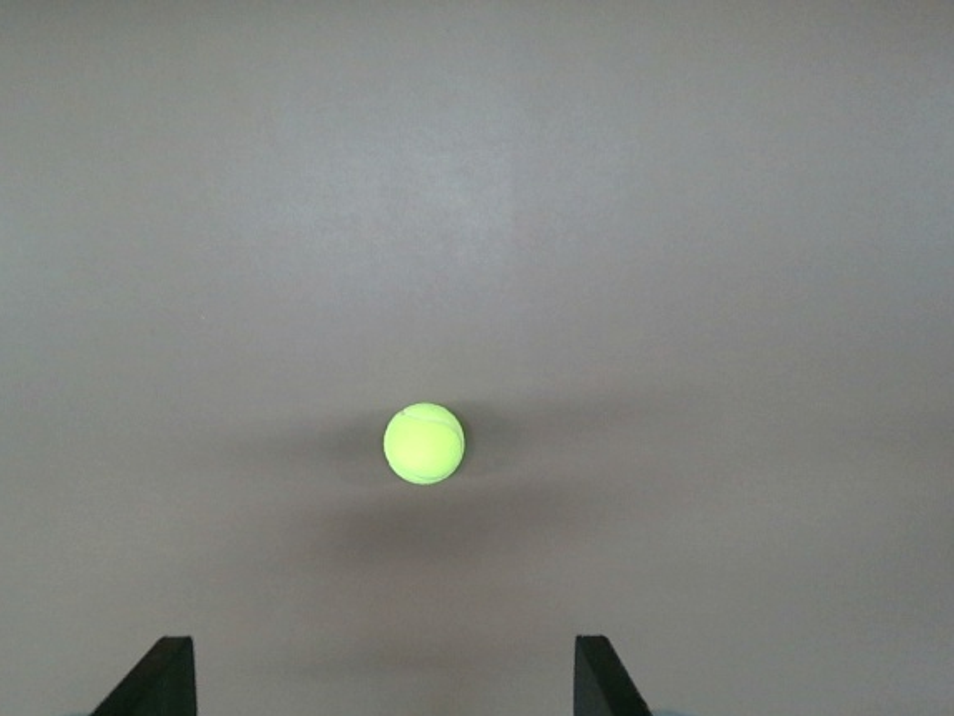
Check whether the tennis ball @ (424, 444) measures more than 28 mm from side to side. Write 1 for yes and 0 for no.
1
